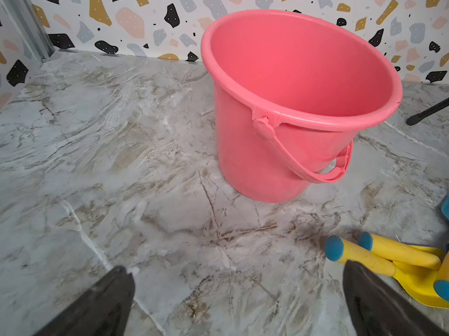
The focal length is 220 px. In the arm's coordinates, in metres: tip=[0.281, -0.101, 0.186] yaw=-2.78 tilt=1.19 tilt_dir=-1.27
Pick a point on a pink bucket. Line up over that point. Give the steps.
Pink bucket: at (251, 152)
Spot straight below the gripper: (211, 321)
Gap right in the image ≈ 0.024 m
Gap up in the image ≈ 0.126 m
Image right, in the arm's axes = (cos(yaw), sin(yaw)) = (cos(-2.78), sin(-2.78)) = (-0.935, -0.354)
Image up, in the arm's axes = (-sin(yaw), cos(yaw)) = (0.354, -0.935)
Move = gap right * image right + gap up * image up = 0.024 * (-0.935, -0.354) + 0.126 * (0.354, -0.935) = (0.022, -0.126) m
Target = tip + move = (0.281, -0.101) + (0.022, -0.126) = (0.303, -0.227) m
Length of the move = sqrt(0.022^2 + (-0.126)^2) = 0.128 m
Lined up before moving (within 0.02 m)? 0.128 >= 0.02, so no
